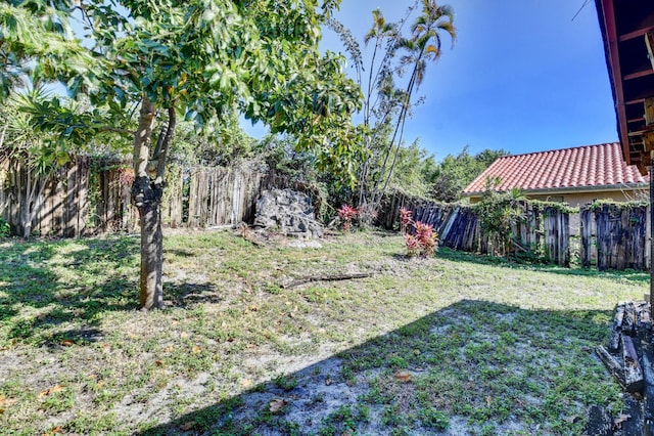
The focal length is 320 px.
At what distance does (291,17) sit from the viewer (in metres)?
3.38

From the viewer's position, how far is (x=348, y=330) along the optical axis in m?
3.40

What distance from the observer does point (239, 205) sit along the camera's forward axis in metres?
8.54

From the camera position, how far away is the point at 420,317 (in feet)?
12.4

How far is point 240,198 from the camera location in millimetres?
8562

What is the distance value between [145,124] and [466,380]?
393 centimetres

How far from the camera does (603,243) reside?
6.99 meters

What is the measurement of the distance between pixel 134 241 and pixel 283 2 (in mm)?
4895

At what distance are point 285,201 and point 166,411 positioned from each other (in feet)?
22.7

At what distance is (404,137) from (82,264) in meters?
10.1

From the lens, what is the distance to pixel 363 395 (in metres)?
2.23

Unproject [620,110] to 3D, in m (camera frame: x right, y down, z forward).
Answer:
(2.54, -0.93, 2.72)

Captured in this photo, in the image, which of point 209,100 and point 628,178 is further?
point 628,178

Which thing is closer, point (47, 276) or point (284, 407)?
point (284, 407)

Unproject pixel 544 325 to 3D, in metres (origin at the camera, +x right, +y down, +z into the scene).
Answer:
(2.46, 1.22, 3.57)

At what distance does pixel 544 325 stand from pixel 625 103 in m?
2.38

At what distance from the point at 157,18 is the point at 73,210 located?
558cm

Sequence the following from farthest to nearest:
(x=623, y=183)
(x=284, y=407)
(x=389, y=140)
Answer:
(x=389, y=140)
(x=623, y=183)
(x=284, y=407)

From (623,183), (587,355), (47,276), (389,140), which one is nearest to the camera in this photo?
(587,355)

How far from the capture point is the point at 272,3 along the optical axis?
3459 millimetres

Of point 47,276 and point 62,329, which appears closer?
point 62,329

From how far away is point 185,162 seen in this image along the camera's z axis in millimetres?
7648

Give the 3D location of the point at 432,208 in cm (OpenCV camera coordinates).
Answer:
(333, -31, 993)
